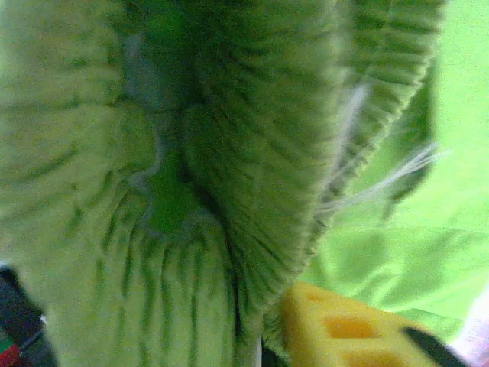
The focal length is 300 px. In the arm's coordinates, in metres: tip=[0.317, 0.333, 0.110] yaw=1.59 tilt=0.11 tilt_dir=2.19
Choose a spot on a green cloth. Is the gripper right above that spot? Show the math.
Green cloth: at (182, 292)
Going straight down, the gripper lands at: (245, 297)
Gap right in the picture: about -0.017 m
Gap up in the picture: about 0.017 m
Picture right, in the arm's axes = (cos(yaw), sin(yaw)) = (cos(1.59), sin(1.59)) = (-0.019, 1.000)
Picture up, in the arm's axes = (-sin(yaw), cos(yaw)) = (-1.000, -0.019)
Move = gap right * picture right + gap up * picture up = -0.017 * (-0.019, 1.000) + 0.017 * (-1.000, -0.019) = (-0.017, -0.017) m
Goal = tip + move = (0.317, 0.333) + (-0.017, -0.017) = (0.300, 0.316) m
Length of the move = sqrt((-0.017)^2 + (-0.017)^2) = 0.024 m
Lined up (within 0.02 m)? 0.024 >= 0.02, so no
